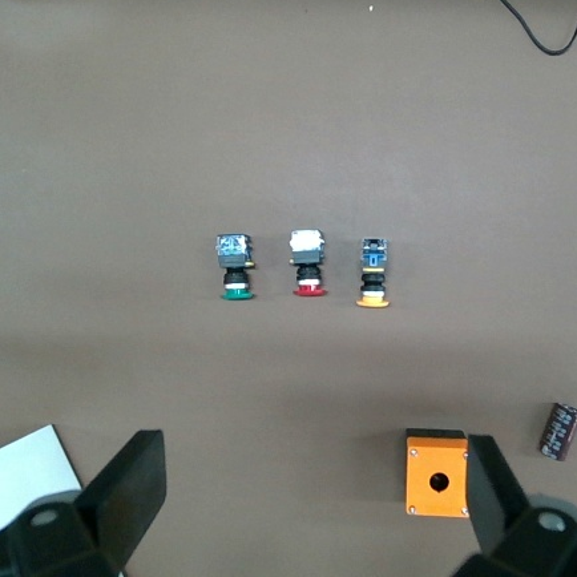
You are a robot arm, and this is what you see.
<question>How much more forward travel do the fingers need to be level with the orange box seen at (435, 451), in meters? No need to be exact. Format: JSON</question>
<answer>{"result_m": 0.39}</answer>
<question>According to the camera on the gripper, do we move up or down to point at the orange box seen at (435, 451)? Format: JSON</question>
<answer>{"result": "down"}</answer>
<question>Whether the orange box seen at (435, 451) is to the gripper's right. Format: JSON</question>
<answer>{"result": true}</answer>
